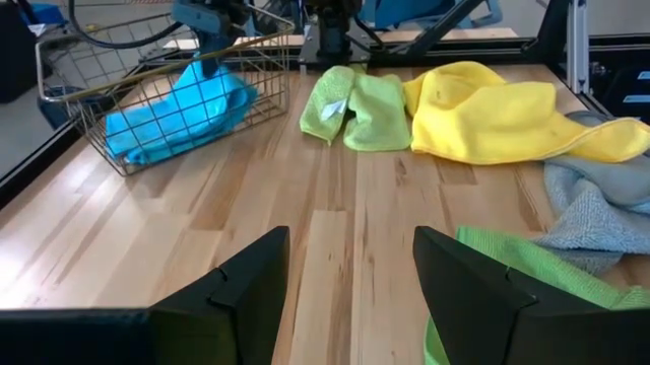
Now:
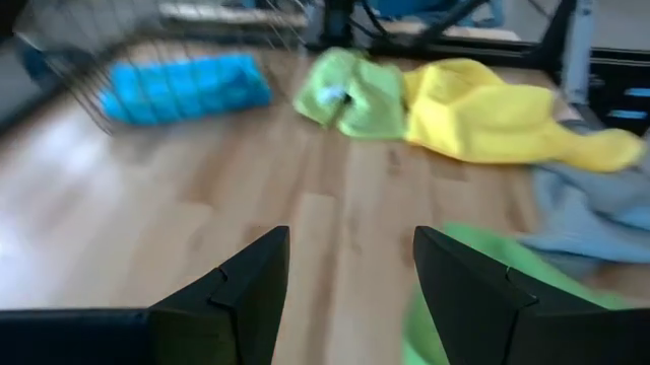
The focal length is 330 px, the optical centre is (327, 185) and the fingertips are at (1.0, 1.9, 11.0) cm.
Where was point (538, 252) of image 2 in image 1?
[555, 251]
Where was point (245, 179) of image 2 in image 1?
[256, 202]
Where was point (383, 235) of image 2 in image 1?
[396, 246]
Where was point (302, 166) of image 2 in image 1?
[311, 184]
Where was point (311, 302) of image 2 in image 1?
[331, 321]
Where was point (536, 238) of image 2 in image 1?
[551, 236]
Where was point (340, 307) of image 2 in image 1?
[357, 321]
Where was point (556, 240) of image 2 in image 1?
[571, 237]
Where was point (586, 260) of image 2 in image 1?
[607, 255]
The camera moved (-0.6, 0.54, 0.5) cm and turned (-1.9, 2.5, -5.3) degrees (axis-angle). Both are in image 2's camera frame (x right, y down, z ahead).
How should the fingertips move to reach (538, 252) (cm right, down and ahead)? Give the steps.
Match in image 1: (555, 251)
Lens distortion: small
Without the rotation = (555, 251) rotated by (1.9, -2.5, 5.3) degrees = (527, 257)
Shift in x = 527 − 538 = -11 px
Pixels from centre = 527 − 327 = 200 px
Depth = (focal length × move right − pixels from centre × move ahead) / shift = (330 × (-0.6) − 200 × 0.5) / (-11) = (-198 − 100) / (-11) = -298 / (-11) = 27.1 cm
Right of the camera ≈ 17.6 cm
Down from the camera ≈ 5.6 cm
From the fingertips = (right, down, depth) − fingertips = (17.6, 5.6, 27.1) − (1.0, 1.9, 11.0) = (16.6, 3.7, 16.1) cm
Would closing now pinch that exact spot? no
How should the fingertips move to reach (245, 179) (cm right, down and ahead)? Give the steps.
Match in image 1: (256, 202)
Lens distortion: small
Without the rotation = (256, 202) rotated by (1.9, -2.5, 5.3) degrees = (240, 184)
Shift in x = 240 − 245 = -5 px, too small to triangulate
Depth by eye ≈ 35.6 cm
Right of the camera = (x − centre x) × depth / focal length = (245 − 327) × 35.6 / 330 = -8.8 cm
Down from the camera = (y − centre y) × depth / focal length = (179 − 185) × 35.6 / 330 = -0.6 cm
From the fingertips = (right, down, depth) − fingertips = (-8.8, -0.6, 35.6) − (1.0, 1.9, 11.0) = (-9.8, -2.5, 24.6) cm
Would closing now pinch that exact spot? no
